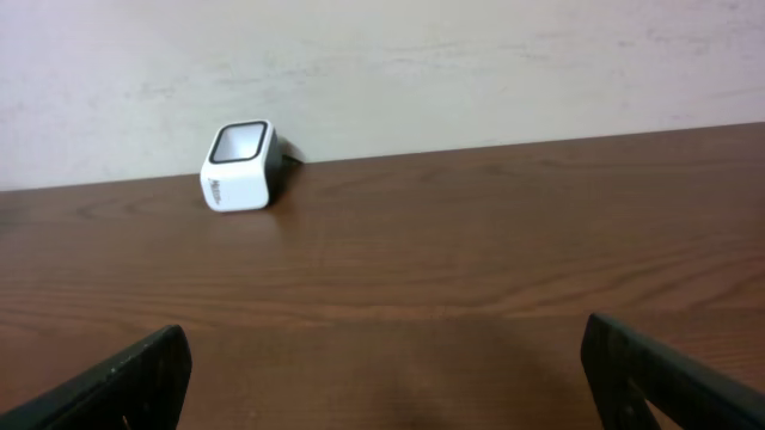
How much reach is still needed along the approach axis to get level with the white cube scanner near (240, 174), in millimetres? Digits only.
378
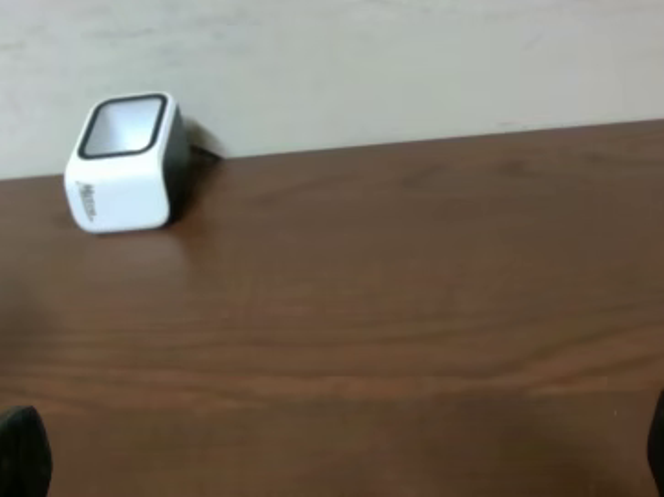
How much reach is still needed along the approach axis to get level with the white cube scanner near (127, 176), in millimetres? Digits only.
377
